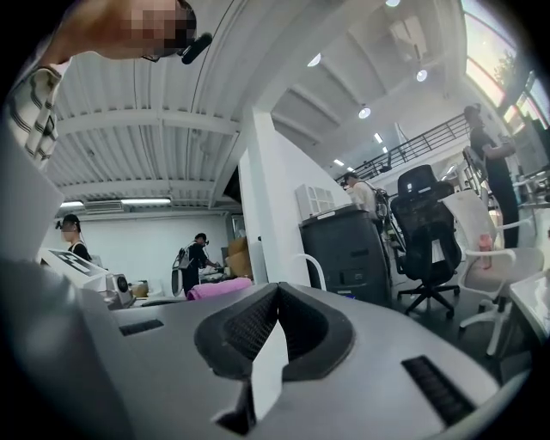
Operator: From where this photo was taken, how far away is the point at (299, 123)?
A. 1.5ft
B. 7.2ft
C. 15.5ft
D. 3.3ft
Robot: C
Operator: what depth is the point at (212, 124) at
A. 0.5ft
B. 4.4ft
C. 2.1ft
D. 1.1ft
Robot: B
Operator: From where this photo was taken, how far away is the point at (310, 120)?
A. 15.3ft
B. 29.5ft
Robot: A
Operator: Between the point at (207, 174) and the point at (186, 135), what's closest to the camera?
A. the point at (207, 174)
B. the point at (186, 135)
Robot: B
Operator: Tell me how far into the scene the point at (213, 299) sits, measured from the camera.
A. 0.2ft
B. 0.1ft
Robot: A
